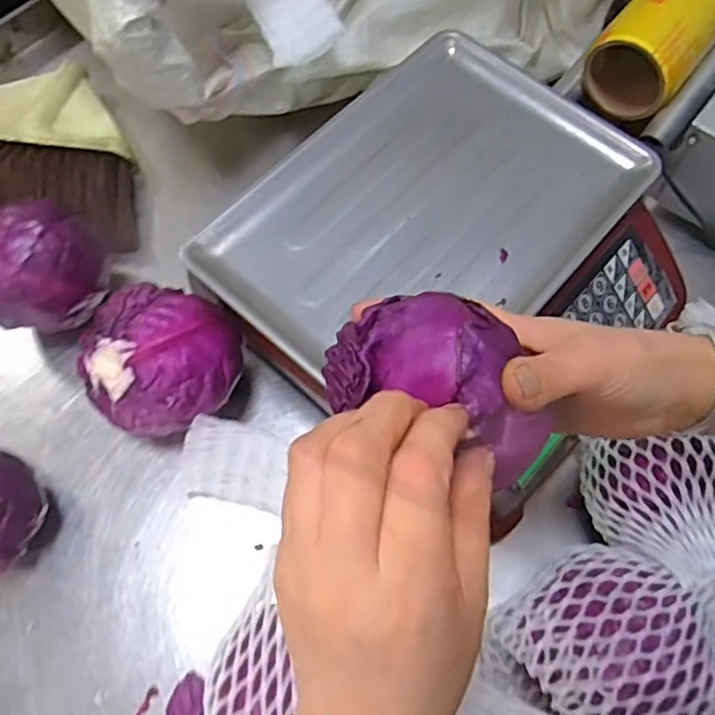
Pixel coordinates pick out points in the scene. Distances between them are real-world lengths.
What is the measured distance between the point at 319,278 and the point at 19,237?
0.804ft

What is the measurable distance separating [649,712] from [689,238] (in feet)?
1.452

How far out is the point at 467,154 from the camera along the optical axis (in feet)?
1.698

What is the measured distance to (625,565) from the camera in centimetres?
41.5

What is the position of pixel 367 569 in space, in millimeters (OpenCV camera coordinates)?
(3, 66, 193)

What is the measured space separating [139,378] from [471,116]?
0.347m

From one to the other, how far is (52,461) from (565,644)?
16.87 inches

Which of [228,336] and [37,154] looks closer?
[228,336]

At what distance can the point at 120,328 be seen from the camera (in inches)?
18.41

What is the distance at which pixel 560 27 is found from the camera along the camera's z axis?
0.667 m

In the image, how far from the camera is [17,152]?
2.089 feet

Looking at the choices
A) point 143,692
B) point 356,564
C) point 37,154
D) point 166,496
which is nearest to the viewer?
point 356,564

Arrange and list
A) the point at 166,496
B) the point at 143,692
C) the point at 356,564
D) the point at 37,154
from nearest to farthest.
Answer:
the point at 356,564 → the point at 143,692 → the point at 166,496 → the point at 37,154

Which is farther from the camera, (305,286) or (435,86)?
(435,86)

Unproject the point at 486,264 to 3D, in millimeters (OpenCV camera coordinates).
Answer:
(103, -74, 480)

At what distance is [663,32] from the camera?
0.551 m

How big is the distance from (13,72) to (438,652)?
79.6cm

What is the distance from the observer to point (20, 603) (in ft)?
1.633

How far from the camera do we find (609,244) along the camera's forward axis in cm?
49.7

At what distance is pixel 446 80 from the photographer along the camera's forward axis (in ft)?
1.755

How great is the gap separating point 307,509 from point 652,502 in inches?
12.26

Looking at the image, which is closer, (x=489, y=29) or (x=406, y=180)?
(x=406, y=180)

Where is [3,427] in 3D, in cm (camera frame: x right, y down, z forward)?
(-30.4, 6.0, 55.9)
